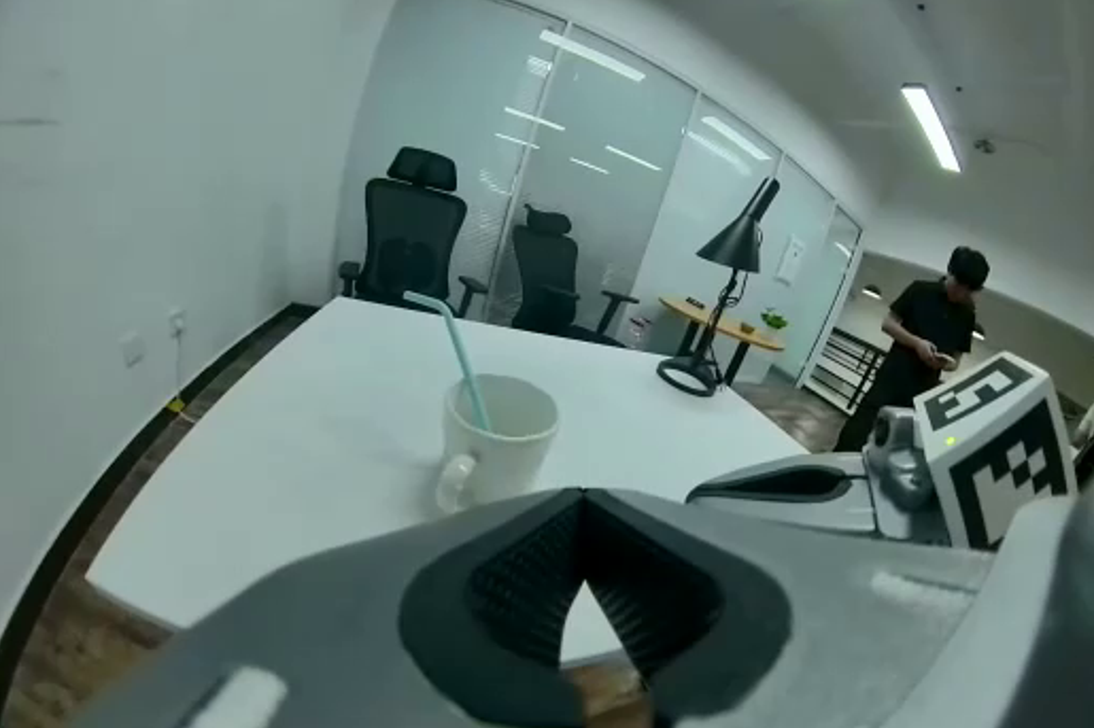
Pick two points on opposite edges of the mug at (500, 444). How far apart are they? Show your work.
Physical size ≈ 7.8 cm
Endpoints: (445, 440), (546, 449)
Size in the image = √((546 − 445)² + (449 − 440)²) = 101 px
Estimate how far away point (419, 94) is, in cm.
157.8
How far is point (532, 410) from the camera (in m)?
0.30
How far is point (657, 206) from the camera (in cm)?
221.7
